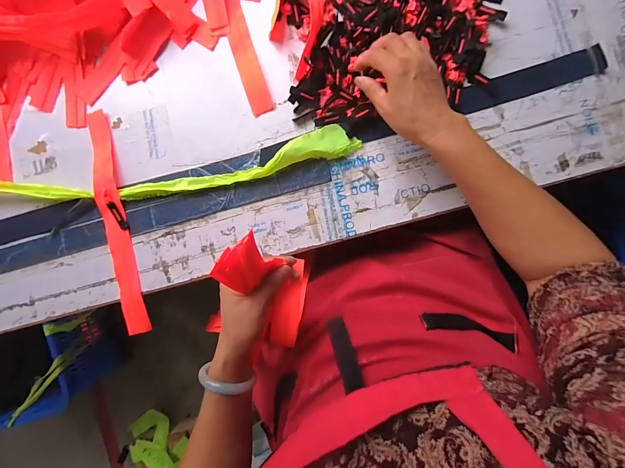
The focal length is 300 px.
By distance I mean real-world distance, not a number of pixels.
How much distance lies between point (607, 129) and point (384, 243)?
1.137ft

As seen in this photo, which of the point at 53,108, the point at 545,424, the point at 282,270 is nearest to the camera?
the point at 545,424

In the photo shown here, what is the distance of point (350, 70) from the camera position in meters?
0.431

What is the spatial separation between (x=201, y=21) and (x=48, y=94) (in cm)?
26.7

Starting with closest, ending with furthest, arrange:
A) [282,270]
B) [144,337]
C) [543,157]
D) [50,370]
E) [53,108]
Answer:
[282,270] → [543,157] → [53,108] → [50,370] → [144,337]

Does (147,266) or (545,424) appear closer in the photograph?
(545,424)

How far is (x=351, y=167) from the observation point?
0.446 meters

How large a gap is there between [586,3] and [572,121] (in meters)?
0.164

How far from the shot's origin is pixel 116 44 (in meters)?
0.453

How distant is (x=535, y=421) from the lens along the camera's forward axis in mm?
213

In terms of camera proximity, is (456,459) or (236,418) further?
(236,418)

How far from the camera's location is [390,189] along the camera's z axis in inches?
17.45

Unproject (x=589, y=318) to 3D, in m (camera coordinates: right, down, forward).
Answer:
(0.238, 0.073, 0.260)

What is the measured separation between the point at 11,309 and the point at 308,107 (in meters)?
0.557

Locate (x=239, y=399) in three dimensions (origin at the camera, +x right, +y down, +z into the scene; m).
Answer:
(-0.091, 0.206, 0.377)

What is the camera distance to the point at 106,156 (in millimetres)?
462

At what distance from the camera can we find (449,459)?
220 mm

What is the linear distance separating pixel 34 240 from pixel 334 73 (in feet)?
1.727

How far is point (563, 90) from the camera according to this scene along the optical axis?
1.384 ft

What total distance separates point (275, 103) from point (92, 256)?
0.364 meters

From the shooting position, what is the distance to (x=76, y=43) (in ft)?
1.460

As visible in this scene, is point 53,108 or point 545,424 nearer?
point 545,424

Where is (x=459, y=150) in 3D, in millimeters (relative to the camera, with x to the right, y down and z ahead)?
(163, -92, 332)
